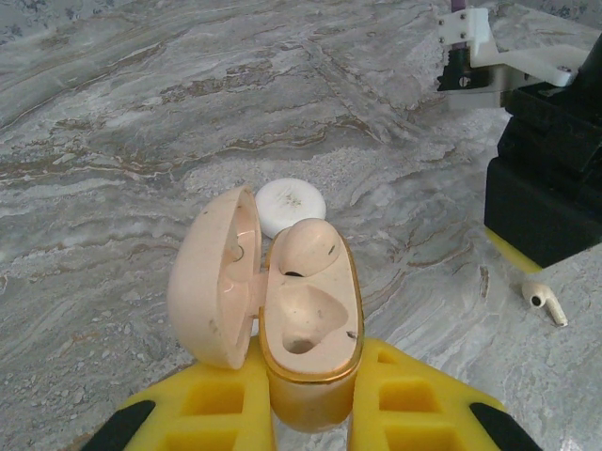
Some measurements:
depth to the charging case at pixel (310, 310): 8.1 cm
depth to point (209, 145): 30.4 cm
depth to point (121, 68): 36.3 cm
